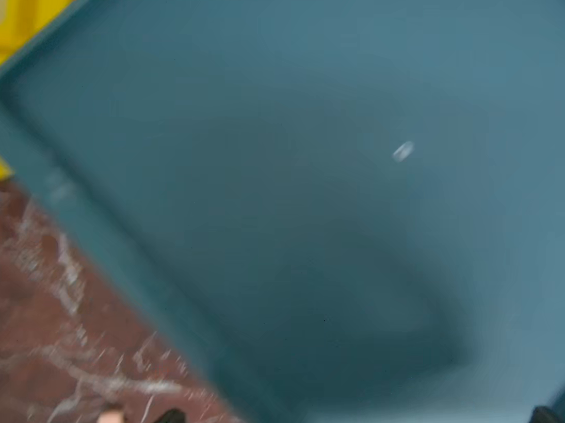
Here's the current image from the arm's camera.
Using depth, how far is pixel (434, 157) from pixel (85, 45)?
Answer: 5.1 inches.
Using depth, how far is pixel (545, 124) from pixel (447, 358)?
Answer: 3.6 inches.
Using depth, how far is pixel (274, 82) from pixel (424, 128)?
Answer: 2.3 inches.
Let me know the depth of pixel (447, 358).
Answer: 4.4 inches.
Let me know the depth of pixel (311, 54).
Answer: 5.2 inches.
From the viewpoint of this shot, is pixel (424, 128) under 2 inches away?
Answer: No.
At what distance from the camera does pixel (85, 45) appear?
Answer: 5.6 inches.
If I'm looking through this camera, how far away is pixel (545, 124)?
Answer: 4.6 inches.
